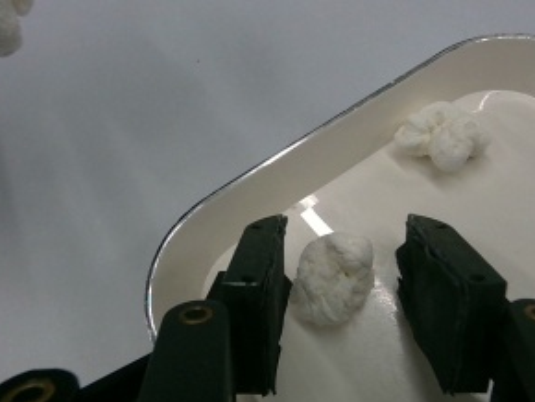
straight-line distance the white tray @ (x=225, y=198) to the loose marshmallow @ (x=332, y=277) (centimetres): 3.9
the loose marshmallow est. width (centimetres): 2.1
